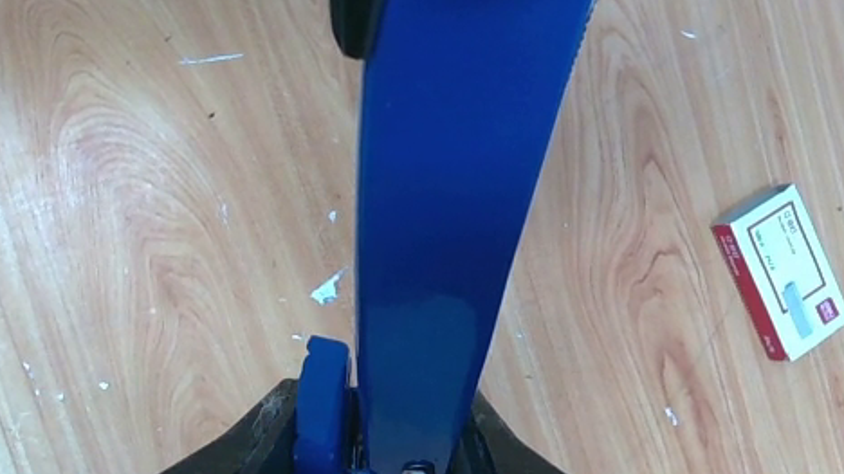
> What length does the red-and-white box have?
0.071 metres
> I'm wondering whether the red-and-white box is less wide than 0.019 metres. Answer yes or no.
no
